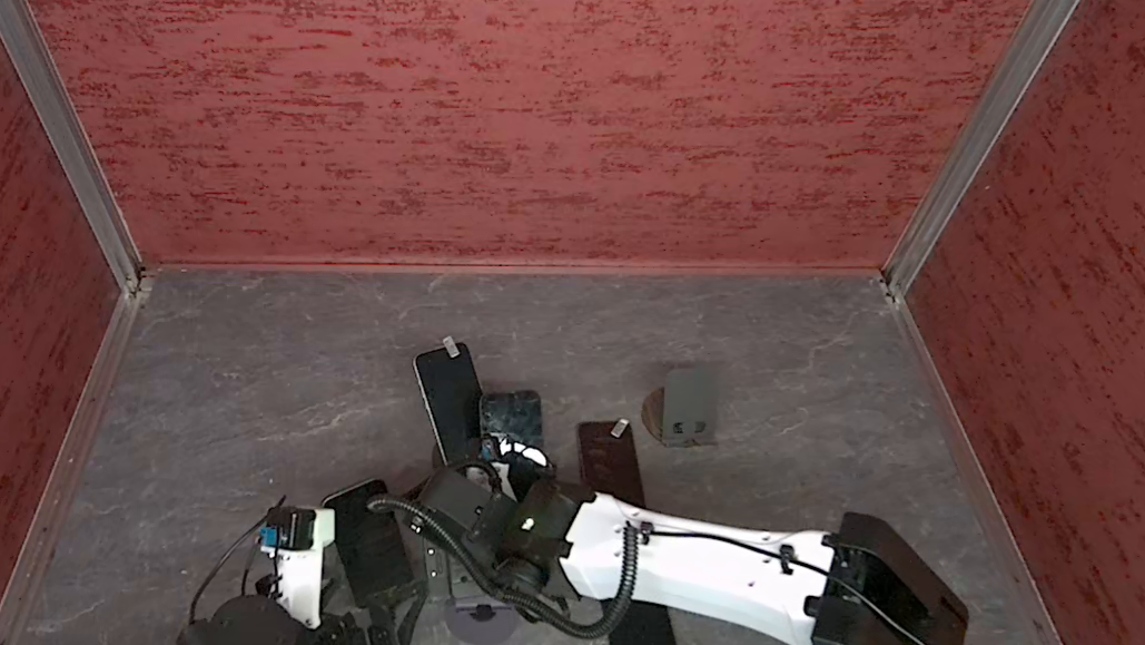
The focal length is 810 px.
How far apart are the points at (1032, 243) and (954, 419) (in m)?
0.271
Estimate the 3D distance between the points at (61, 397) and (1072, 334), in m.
1.248
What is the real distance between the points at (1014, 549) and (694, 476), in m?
0.409
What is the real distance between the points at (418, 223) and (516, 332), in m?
0.220
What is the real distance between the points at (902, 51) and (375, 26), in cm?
64.3
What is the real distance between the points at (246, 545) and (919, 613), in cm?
71.6
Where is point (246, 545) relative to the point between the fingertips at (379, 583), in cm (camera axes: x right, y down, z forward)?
-18.6, 2.0, 22.4
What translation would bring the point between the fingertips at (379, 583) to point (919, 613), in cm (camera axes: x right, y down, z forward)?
36.7, -4.7, -22.5
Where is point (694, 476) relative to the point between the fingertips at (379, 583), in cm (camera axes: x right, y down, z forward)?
36.2, -5.1, 28.7
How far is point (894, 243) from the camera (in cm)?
123.1
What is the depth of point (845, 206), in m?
1.176
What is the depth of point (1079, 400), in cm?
90.2
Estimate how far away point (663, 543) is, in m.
0.550
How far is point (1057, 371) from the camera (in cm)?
94.1
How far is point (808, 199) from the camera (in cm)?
116.8
